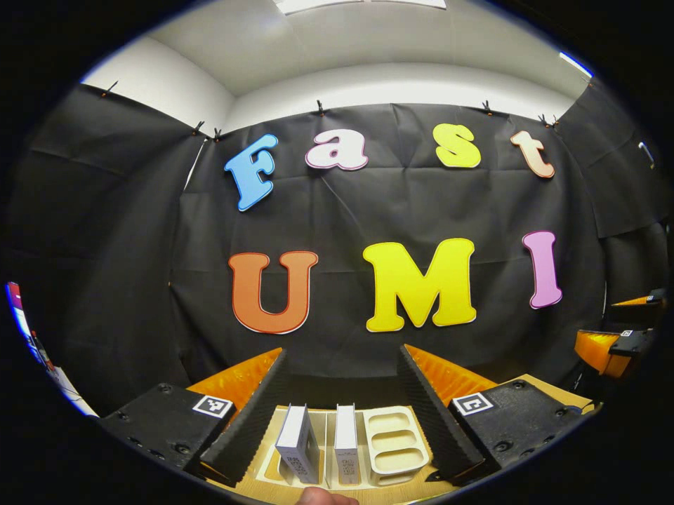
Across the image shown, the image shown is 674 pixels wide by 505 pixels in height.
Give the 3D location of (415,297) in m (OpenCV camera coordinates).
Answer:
(0.199, 0.131, 0.531)

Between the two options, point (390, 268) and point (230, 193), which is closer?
point (390, 268)

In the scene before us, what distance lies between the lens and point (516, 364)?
0.46 meters

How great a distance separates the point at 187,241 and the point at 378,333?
0.68 metres

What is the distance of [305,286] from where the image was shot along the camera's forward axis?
589 millimetres

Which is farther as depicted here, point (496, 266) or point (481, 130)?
point (481, 130)

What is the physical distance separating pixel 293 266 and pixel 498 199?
0.67m

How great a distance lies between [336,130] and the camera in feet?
2.43

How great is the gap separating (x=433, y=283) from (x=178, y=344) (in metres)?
0.83

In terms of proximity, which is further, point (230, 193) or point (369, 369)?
point (230, 193)

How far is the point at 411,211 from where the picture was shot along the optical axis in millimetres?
595

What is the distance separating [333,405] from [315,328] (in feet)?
1.02

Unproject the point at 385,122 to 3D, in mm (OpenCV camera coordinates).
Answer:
(182, -587, 724)

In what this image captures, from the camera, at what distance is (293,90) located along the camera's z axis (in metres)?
1.05

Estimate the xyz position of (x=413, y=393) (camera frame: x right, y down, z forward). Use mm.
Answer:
(42, 90, 96)

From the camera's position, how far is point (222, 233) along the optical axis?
658 millimetres

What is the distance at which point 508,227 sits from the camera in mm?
510

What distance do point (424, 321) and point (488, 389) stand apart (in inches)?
19.71

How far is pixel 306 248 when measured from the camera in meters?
0.61

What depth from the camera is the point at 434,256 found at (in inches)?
21.42

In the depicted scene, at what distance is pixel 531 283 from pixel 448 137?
25.36 inches
